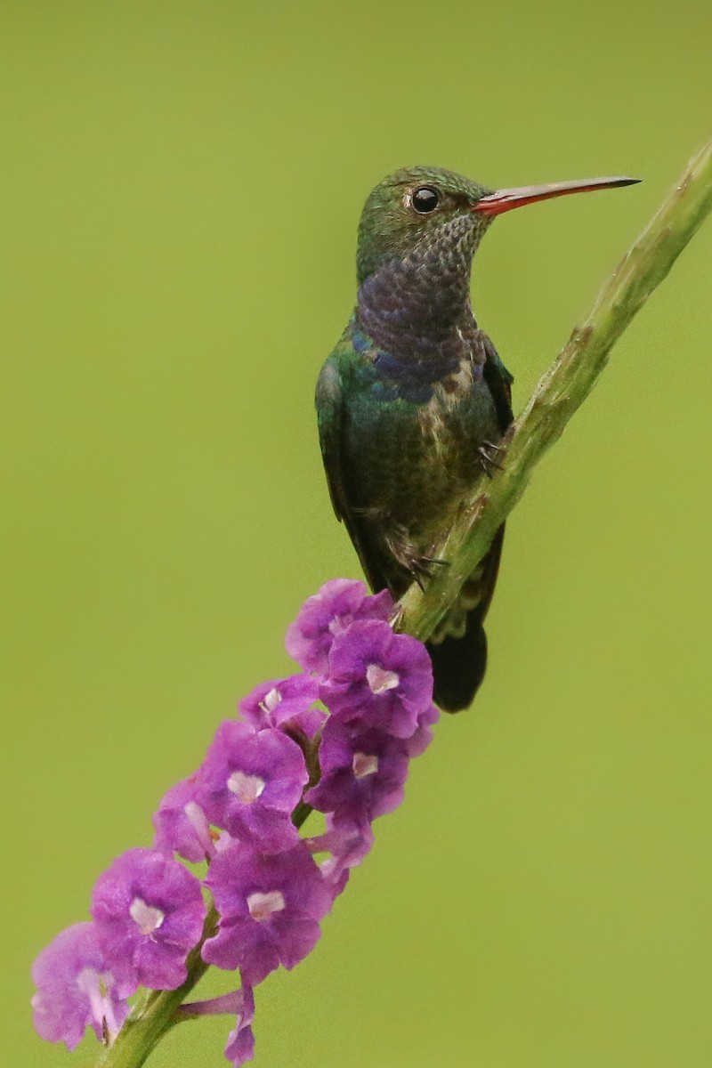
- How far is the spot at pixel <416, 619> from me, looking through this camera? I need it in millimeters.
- Approx. 281 mm
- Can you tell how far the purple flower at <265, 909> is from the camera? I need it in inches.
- Approx. 10 in
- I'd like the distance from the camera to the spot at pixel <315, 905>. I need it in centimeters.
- Approx. 27 cm
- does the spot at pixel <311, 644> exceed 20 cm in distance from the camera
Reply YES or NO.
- YES
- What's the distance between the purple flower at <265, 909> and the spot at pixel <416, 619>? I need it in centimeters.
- Approx. 5 cm
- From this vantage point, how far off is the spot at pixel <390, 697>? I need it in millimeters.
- Approx. 271 mm
